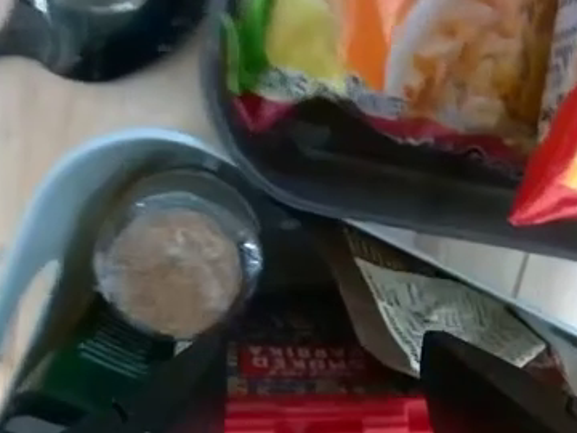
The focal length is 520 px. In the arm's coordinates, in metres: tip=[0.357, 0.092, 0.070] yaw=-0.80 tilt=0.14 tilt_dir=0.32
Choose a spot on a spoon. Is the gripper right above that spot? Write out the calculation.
Spoon: pixel (93, 32)
Spot straight below the gripper: (303, 277)
Gap right in the image ~ -0.058 m
Gap up in the image ~ 0.073 m
Image right, in the arm's axes = (cos(yaw), sin(yaw)) = (cos(-0.80), sin(-0.80)) = (0.697, -0.717)
Image up, in the arm's axes = (-sin(yaw), cos(yaw)) = (0.717, 0.697)
Move = gap right * image right + gap up * image up = -0.058 * (0.697, -0.717) + 0.073 * (0.717, 0.697) = (0.012, 0.092) m
Target = tip + move = (0.357, 0.092) + (0.012, 0.092) = (0.369, 0.184) m
Distance to move = sqrt(0.012**2 + 0.092**2) = 0.093 m
Lined up (within 0.02 m)? 0.093 >= 0.02, so no
